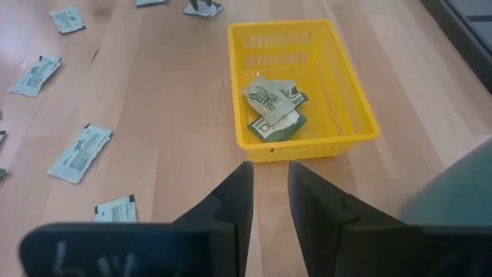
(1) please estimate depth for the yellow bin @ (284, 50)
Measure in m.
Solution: 0.287 metres.
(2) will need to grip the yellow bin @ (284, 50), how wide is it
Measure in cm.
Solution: 11.3 centimetres.
